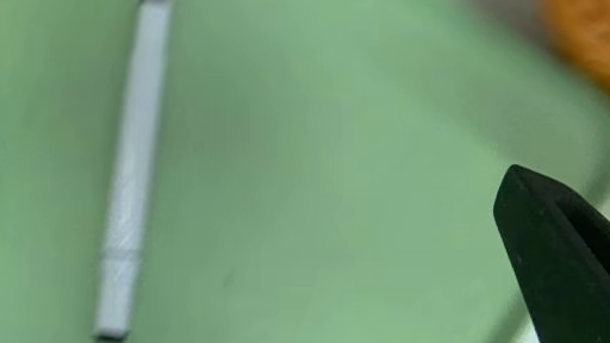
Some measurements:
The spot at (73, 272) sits 316 mm from the camera.
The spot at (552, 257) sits 109 mm from the camera.
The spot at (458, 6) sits 360 mm from the camera.
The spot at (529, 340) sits 344 mm from the camera.
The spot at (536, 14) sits 380 mm from the camera.
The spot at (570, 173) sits 362 mm from the camera.
